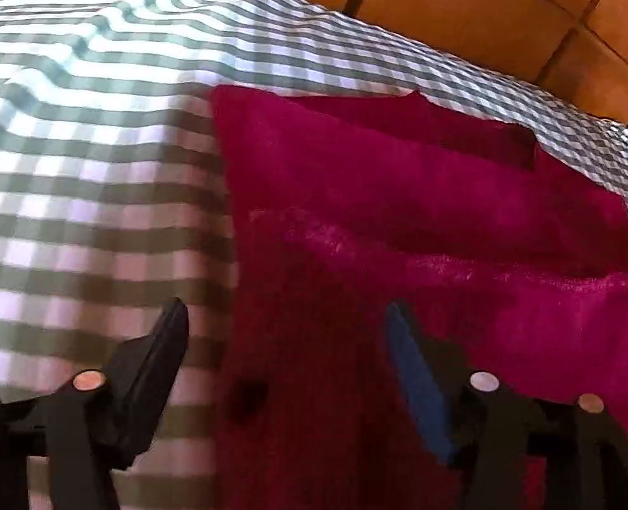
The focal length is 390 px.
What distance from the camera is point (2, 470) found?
4.8cm

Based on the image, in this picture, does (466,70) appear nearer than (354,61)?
No

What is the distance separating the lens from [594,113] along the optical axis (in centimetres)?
67.4

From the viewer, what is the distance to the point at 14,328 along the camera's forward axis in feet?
0.419

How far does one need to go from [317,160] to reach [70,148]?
5.61 inches

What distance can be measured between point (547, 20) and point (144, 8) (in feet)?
2.009

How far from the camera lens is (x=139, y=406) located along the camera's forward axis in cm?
7.3

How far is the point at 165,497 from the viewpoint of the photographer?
0.119 meters

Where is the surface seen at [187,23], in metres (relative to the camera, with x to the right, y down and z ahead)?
(-0.106, -0.196, 0.277)

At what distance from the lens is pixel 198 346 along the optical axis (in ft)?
0.517

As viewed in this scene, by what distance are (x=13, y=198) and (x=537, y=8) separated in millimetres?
706

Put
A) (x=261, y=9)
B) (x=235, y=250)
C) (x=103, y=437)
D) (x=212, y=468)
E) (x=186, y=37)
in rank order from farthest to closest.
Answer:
(x=261, y=9) > (x=186, y=37) > (x=235, y=250) > (x=212, y=468) > (x=103, y=437)

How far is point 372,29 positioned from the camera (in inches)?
16.65

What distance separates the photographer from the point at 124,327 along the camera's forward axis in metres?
0.150

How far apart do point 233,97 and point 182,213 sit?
0.085 m

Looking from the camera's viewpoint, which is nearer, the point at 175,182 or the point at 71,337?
the point at 71,337

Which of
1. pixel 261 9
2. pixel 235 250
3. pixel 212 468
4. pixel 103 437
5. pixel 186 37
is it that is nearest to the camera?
pixel 103 437

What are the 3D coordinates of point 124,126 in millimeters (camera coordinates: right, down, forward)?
(-113, -75, 204)

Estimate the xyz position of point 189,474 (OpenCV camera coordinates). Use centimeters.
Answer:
(-4.5, 8.6, 12.8)

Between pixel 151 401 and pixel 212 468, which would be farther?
pixel 212 468

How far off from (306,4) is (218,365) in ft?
1.390

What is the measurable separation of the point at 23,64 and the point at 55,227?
15.1 centimetres

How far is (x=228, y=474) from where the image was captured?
0.130 metres
